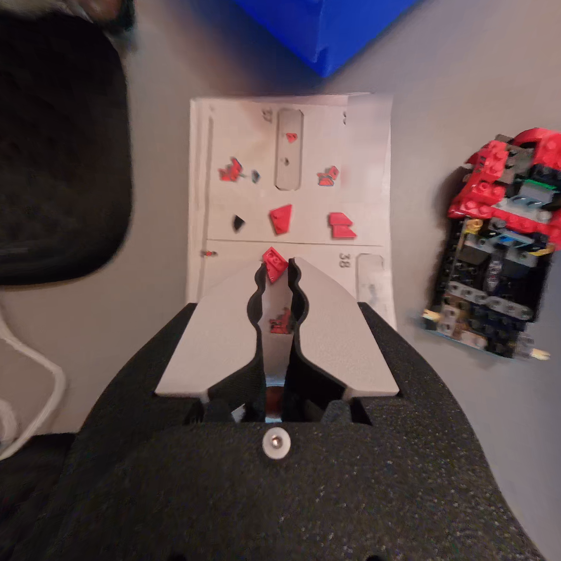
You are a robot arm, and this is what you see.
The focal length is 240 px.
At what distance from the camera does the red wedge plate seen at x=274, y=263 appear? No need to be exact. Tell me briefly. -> Roughly 148 mm from the viewpoint.
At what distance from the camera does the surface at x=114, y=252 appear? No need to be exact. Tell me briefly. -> Roughly 157 mm from the viewpoint.
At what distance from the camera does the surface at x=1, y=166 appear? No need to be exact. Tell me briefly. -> Roughly 147 mm from the viewpoint.
